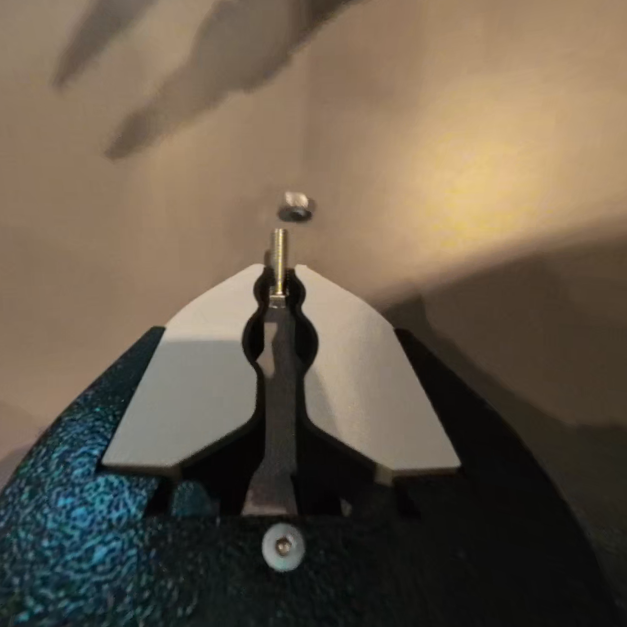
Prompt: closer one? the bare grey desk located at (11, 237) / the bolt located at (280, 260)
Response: the bolt

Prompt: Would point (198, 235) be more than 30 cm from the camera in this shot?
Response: No.

